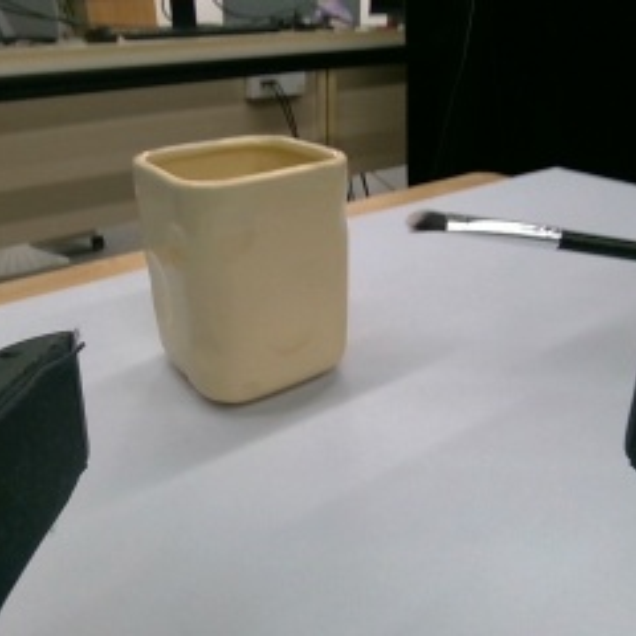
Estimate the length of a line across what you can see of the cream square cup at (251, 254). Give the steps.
True span: about 13.2 cm
Edge pixels: (235, 139), (271, 394)
Apparent span = sqrt((271 - 235)^2 + (394 - 139)^2) = 258 px
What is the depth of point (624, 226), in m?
0.478
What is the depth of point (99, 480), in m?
0.233
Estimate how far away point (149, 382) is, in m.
0.297
